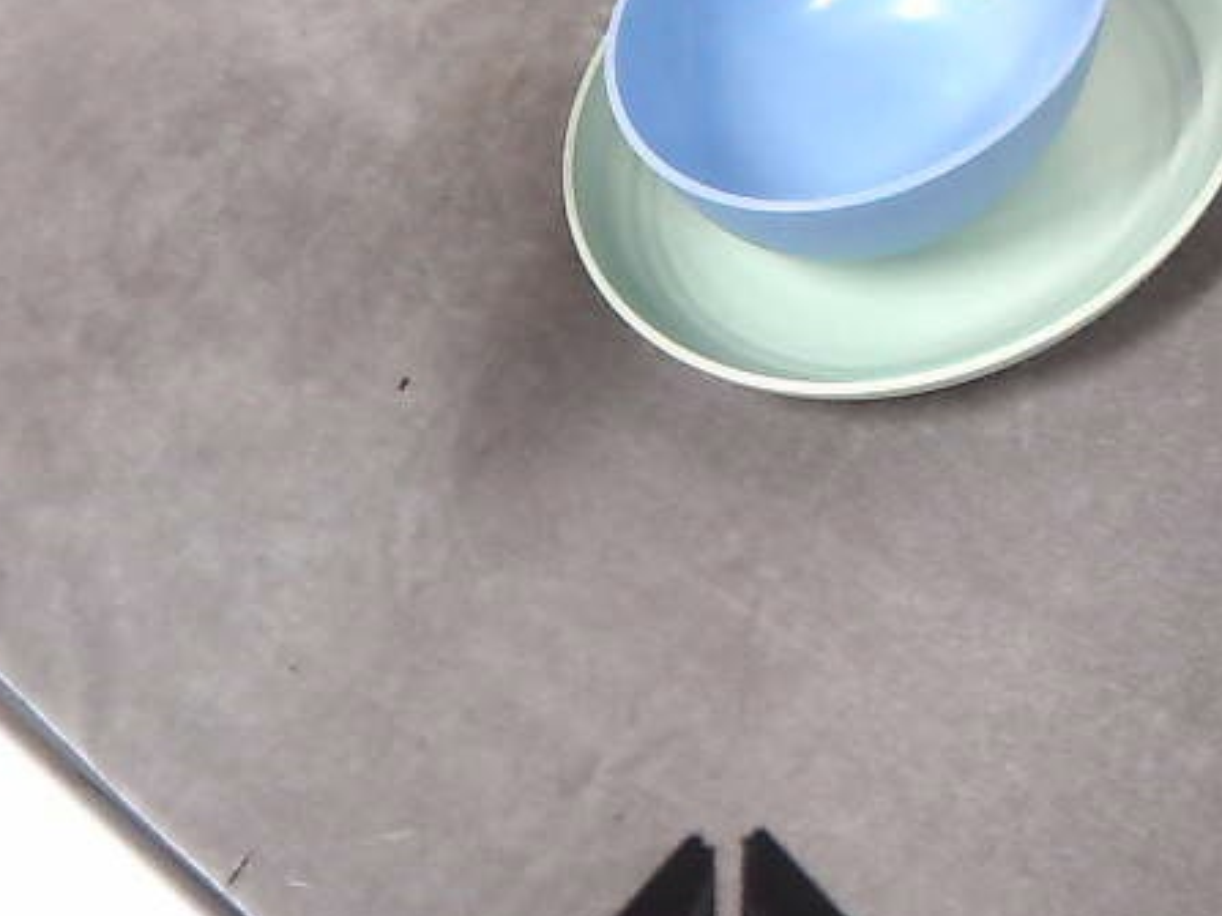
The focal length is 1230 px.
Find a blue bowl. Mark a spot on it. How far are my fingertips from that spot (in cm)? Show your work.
Where the fingertips would meet: pixel (731, 874), depth ≈ 12.3 cm
Blue bowl: pixel (843, 88), depth ≈ 37.8 cm
Ahead = object depth - fingertip depth = 37.8 - 12.3 = 25.5 cm
Right of the fingertips ≈ 3.6 cm
Down from the fingertips ≈ -18.0 cm
Total distance = √(ahead² + right² + down²) = √(25.5² + 3.6² + (-18.0)²) = 31.4 cm
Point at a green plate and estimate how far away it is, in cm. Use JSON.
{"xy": [928, 321], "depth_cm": 34.1}
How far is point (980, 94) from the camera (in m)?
0.36
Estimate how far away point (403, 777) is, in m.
0.35
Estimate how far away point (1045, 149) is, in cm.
32.0
